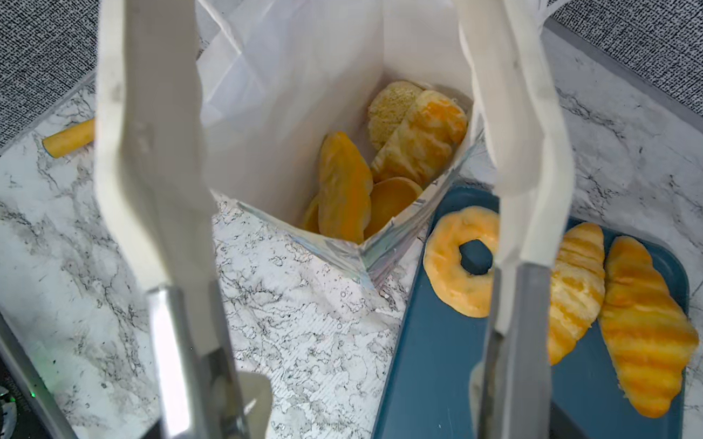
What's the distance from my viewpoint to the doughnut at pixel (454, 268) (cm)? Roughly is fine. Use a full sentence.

Looking through the camera, the doughnut at pixel (454, 268) is about 38 centimetres away.

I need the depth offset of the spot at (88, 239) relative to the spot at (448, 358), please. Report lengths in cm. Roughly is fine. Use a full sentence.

Relative to the camera, the spot at (88, 239) is deeper than the spot at (448, 358) by 7 centimetres.

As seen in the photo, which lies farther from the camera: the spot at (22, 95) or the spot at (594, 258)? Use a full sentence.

Comparing the spot at (22, 95) with the spot at (594, 258), the object at greater depth is the spot at (22, 95).

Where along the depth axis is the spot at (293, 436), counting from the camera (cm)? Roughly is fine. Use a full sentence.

Along the camera's viewing axis, the spot at (293, 436) is 39 centimetres out.

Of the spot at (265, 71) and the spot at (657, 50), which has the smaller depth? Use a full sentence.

For the spot at (265, 71) versus the spot at (657, 50), closer to the camera is the spot at (265, 71).

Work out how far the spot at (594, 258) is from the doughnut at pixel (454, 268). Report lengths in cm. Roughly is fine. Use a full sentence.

The real-world distance between the spot at (594, 258) and the doughnut at pixel (454, 268) is approximately 14 centimetres.

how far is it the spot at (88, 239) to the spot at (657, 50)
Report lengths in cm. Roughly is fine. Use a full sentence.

The straight-line distance between the spot at (88, 239) and the spot at (657, 50) is 73 centimetres.

